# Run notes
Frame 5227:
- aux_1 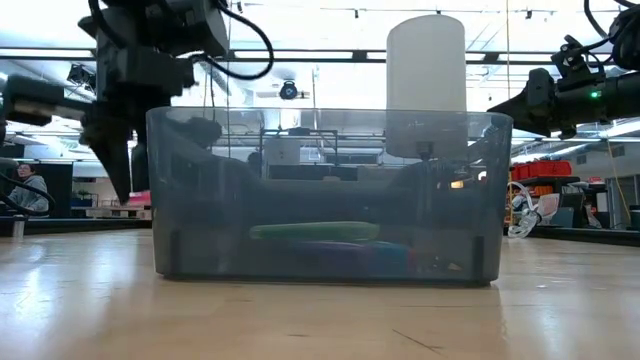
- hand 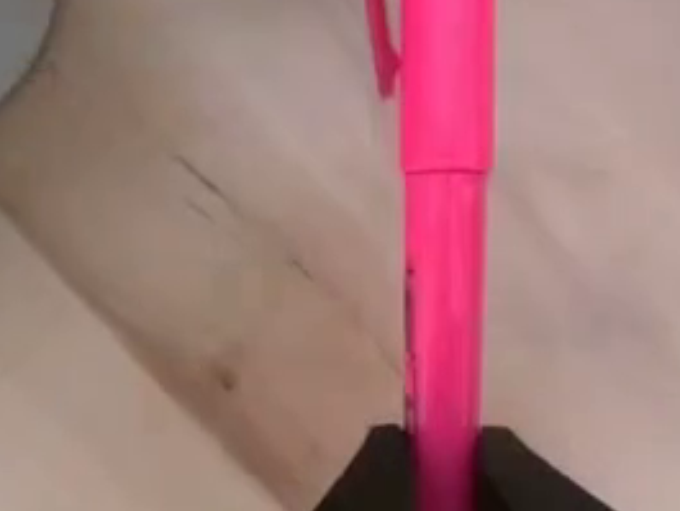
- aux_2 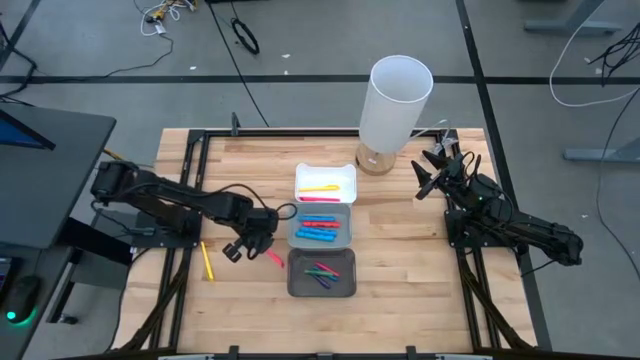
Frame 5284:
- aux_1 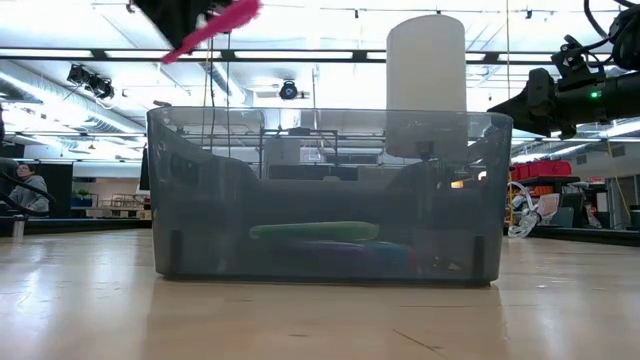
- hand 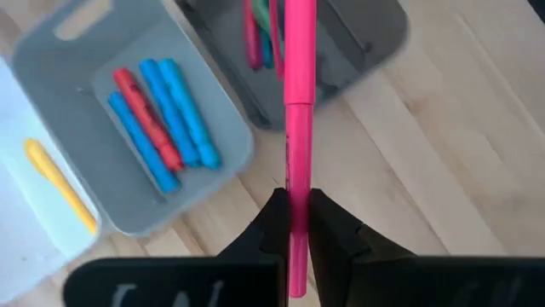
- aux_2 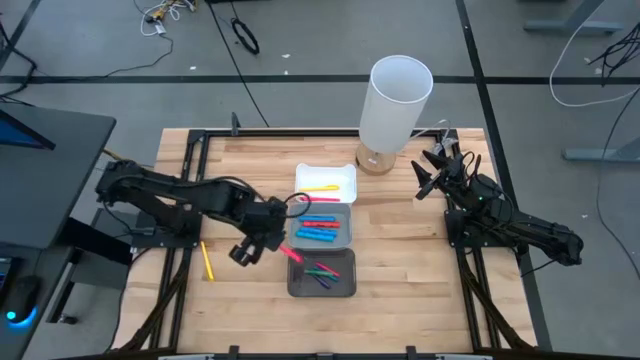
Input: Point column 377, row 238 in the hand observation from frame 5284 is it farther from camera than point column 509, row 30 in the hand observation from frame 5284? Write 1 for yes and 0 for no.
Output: 0
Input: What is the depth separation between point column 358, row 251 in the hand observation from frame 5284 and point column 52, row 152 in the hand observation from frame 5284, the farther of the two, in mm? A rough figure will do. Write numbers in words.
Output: two hundred forty-eight millimetres
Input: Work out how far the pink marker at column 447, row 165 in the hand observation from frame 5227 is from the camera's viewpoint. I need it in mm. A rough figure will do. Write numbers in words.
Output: ninety-one millimetres
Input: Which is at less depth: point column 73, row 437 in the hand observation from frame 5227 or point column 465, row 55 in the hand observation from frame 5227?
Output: point column 465, row 55 in the hand observation from frame 5227
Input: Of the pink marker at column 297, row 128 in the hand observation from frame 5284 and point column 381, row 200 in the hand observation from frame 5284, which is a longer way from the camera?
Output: point column 381, row 200 in the hand observation from frame 5284
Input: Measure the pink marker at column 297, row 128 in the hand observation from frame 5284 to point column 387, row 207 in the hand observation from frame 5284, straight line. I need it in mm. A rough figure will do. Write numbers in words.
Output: two hundred twenty-four millimetres
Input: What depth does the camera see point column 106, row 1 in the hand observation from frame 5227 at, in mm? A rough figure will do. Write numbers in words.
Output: one hundred fifty-one millimetres
